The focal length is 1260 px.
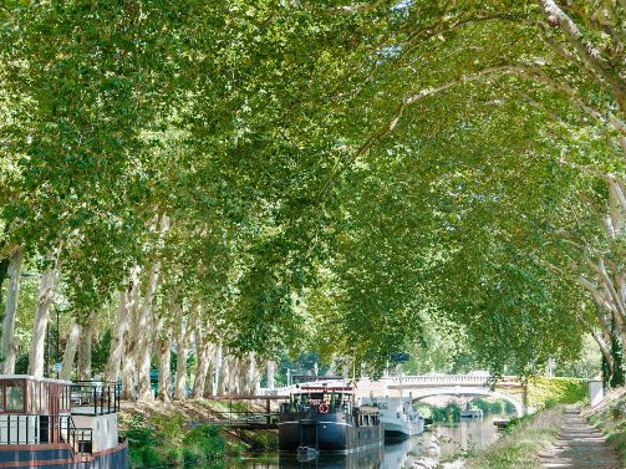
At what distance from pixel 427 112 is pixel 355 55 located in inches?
226

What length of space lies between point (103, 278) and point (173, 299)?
105 ft

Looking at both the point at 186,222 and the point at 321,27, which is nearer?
the point at 321,27

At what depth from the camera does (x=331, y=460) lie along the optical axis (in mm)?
59071

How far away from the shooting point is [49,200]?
55.8 ft

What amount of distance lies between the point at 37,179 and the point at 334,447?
4556cm

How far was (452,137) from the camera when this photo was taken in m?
33.9

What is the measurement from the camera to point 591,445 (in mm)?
36522

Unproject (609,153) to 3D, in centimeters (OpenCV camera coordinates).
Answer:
(805, -220, 3504)

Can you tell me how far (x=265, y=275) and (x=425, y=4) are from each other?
21.1 ft

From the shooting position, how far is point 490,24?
29557mm

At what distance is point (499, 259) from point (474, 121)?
5.85m

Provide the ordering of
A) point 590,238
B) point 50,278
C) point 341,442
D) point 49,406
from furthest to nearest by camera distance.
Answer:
point 341,442 → point 590,238 → point 50,278 → point 49,406

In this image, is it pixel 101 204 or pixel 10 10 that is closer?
pixel 101 204

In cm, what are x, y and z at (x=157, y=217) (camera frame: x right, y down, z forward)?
(-582, -65, 4693)

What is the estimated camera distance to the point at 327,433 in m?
61.0

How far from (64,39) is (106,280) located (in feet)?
15.5

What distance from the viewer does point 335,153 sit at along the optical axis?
22.5m

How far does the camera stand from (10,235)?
18.2 meters

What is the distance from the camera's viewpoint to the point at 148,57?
17.2 m

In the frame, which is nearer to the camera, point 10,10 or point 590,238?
point 10,10

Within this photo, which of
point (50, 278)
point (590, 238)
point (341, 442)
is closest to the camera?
point (50, 278)

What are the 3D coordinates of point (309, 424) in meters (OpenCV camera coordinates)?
(-0.18, 9.24, 61.10)
